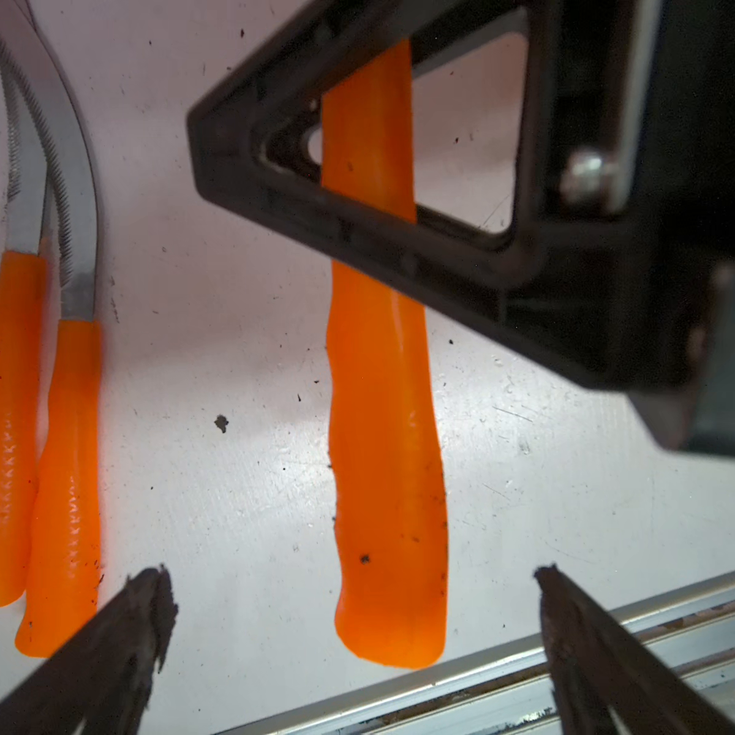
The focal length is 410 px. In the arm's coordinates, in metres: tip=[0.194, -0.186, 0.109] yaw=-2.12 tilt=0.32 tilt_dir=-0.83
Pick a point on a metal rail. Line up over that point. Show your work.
Metal rail: at (710, 604)
Going straight down, the gripper lands at: (343, 577)
Error right in the picture: about 0.210 m
Error up in the picture: about -0.096 m
Picture right, in the arm's axes = (cos(yaw), sin(yaw)) = (cos(-2.12), sin(-2.12)) = (-0.522, -0.853)
Picture up, in the arm's axes = (-sin(yaw), cos(yaw)) = (0.853, -0.522)
Move = error right * picture right + error up * picture up = 0.210 * (-0.522, -0.853) + (-0.096) * (0.853, -0.522) = (-0.192, -0.129) m
Target = tip + move = (0.194, -0.186) + (-0.192, -0.129) = (0.002, -0.315) m
Distance to move = sqrt((-0.192)^2 + (-0.129)^2) = 0.231 m
Lined up to begin with (within 0.02 m)? 0.231 >= 0.02, so no
